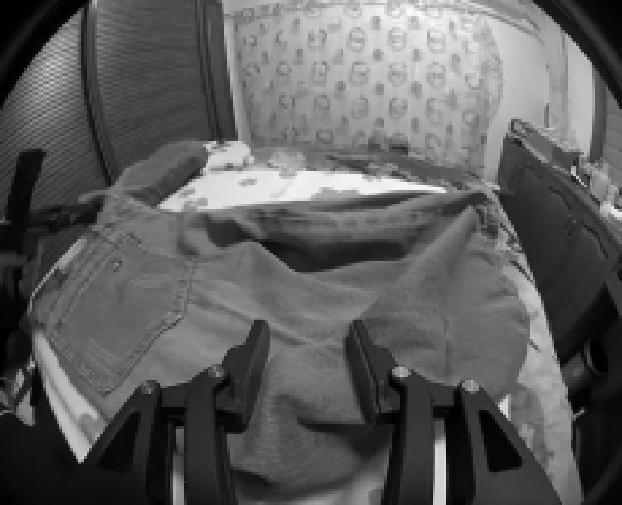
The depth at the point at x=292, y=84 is 1.64 metres.
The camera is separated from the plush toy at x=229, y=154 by 1.05 metres.
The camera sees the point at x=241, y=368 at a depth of 0.08 metres.
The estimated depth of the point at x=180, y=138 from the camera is 0.97 metres.
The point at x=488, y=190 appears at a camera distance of 0.97 metres.
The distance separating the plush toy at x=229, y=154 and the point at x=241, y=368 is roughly 1.18 metres.
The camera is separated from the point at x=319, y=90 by 1.62 metres.
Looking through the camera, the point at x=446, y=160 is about 1.60 metres away.
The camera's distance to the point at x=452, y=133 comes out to 1.45 metres.
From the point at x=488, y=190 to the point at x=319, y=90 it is 1.50 metres.
